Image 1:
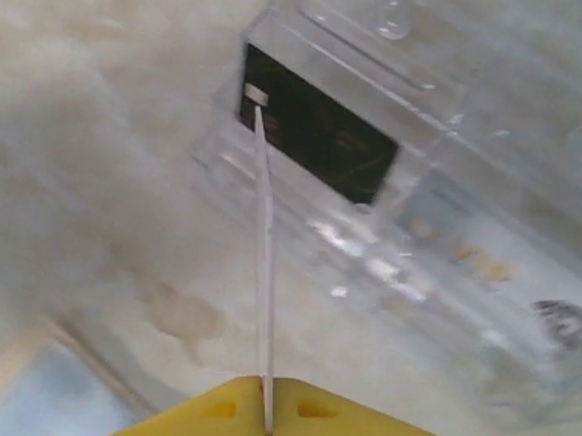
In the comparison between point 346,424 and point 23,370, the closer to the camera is point 346,424.
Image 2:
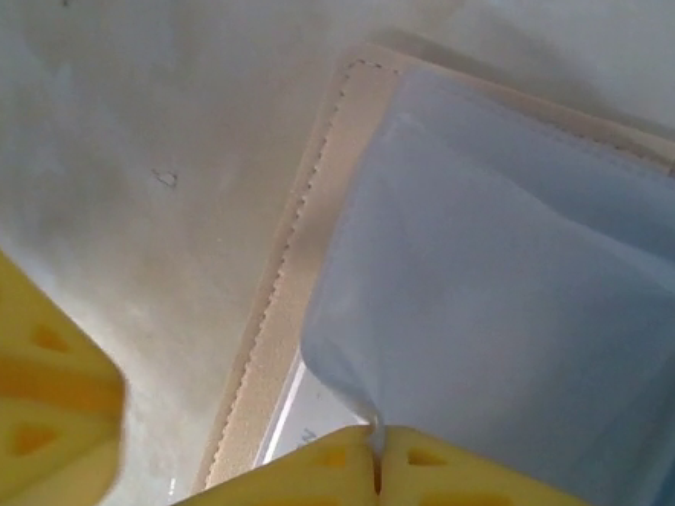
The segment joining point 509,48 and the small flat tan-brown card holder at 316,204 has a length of five centimetres.
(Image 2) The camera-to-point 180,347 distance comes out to fourteen centimetres.
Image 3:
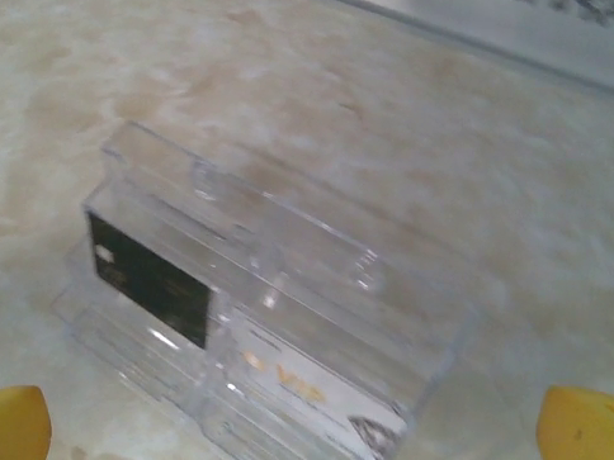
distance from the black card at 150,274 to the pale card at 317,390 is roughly eleven centimetres
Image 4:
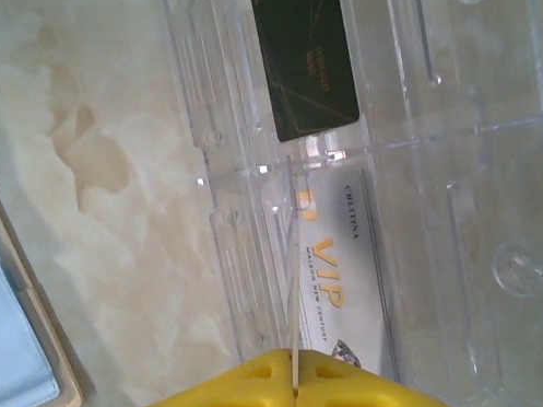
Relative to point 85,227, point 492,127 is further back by three centimetres.
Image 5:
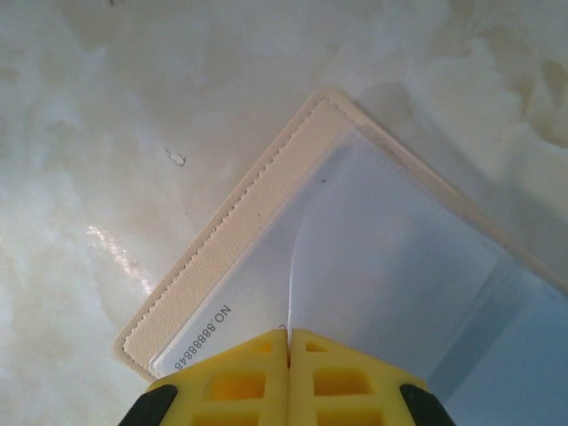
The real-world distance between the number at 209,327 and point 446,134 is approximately ten centimetres.
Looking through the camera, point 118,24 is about eleven centimetres away.
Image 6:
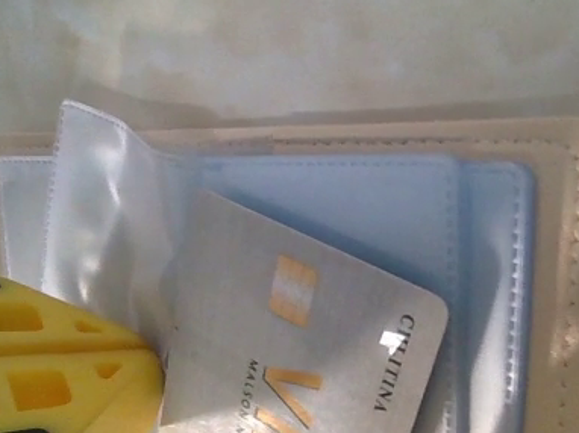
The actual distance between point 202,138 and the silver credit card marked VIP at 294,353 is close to five centimetres.
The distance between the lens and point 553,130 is eight centimetres.
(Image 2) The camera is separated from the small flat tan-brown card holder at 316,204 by twelve centimetres.
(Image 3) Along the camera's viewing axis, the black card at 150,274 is twenty-six centimetres out.
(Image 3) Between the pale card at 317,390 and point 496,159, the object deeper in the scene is point 496,159.
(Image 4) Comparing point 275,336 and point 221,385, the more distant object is point 275,336.
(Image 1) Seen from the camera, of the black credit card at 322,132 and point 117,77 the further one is point 117,77.
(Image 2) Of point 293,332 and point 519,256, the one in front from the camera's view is point 519,256.
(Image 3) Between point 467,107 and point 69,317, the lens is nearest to point 69,317.
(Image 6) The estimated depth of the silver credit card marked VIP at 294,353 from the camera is ten centimetres.
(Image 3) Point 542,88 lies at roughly forty-three centimetres from the camera.
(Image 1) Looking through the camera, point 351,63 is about thirty-five centimetres away.
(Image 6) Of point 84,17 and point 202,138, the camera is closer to point 202,138.
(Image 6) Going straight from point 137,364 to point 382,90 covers seven centimetres.
